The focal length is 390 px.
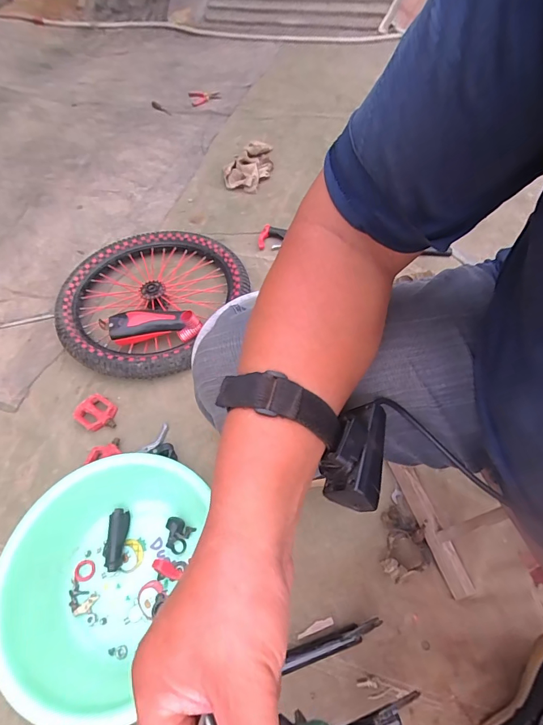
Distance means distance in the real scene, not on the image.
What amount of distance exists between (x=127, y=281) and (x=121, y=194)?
1.480ft

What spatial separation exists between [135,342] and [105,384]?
0.398 feet

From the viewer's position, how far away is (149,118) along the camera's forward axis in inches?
60.64

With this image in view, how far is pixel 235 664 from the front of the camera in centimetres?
17.2

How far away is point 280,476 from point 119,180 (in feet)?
4.79

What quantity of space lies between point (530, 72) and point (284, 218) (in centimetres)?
109.9

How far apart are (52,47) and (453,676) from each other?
107.12 inches

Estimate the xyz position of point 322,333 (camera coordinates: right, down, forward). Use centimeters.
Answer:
(3.2, -1.8, 24.1)

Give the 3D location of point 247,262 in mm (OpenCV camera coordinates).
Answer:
(-68, -282, 1099)

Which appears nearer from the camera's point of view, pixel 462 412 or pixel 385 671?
pixel 462 412

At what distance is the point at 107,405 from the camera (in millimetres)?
860

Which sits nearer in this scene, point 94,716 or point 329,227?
point 329,227

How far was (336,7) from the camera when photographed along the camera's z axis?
1.63 meters

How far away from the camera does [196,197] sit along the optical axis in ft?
4.20

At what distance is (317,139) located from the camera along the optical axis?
4.402ft

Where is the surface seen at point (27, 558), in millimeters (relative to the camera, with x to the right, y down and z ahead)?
(-399, 320, 634)

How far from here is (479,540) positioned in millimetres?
671

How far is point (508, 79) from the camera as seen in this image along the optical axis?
166 mm

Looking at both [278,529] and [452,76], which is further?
[278,529]

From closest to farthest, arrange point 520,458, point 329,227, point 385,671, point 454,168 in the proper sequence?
point 454,168
point 329,227
point 520,458
point 385,671

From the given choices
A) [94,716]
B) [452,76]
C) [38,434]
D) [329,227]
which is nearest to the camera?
[452,76]

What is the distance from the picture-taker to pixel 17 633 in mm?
580

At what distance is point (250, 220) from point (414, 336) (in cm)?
99.7
